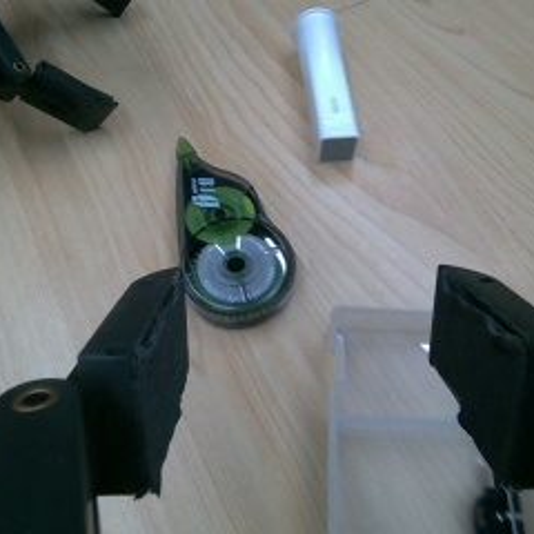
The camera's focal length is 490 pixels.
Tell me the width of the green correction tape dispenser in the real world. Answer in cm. 4 centimetres
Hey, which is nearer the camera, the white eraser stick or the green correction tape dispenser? The green correction tape dispenser
